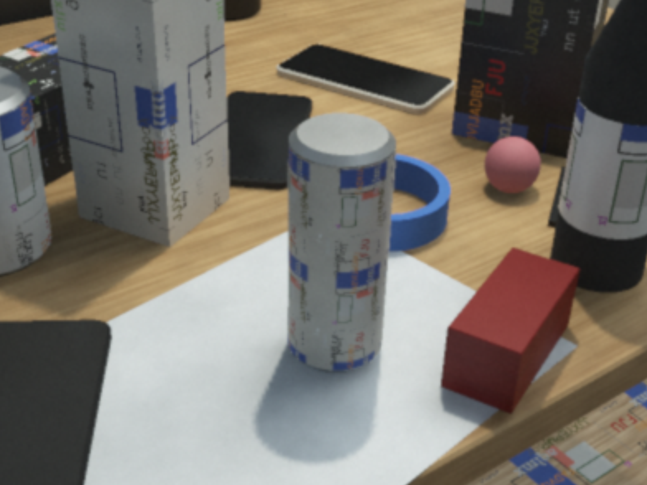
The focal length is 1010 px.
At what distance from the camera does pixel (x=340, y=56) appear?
about 89.5cm
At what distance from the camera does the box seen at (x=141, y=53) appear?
about 58.1cm
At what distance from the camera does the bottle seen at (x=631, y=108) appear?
about 55.0cm
